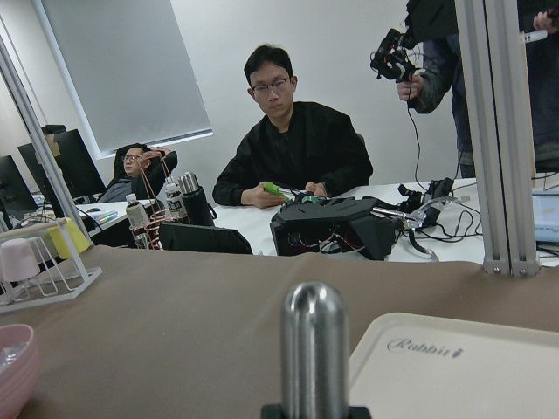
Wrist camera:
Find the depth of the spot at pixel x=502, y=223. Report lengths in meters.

It's about 0.553 m away.

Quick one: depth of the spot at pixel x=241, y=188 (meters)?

1.682 m.

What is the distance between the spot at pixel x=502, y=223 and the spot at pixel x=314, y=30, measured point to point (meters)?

Best guess: 2.369 m.

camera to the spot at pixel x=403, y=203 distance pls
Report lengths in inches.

It's about 42.3 in away.

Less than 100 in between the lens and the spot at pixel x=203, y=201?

yes

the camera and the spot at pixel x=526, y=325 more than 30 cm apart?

yes

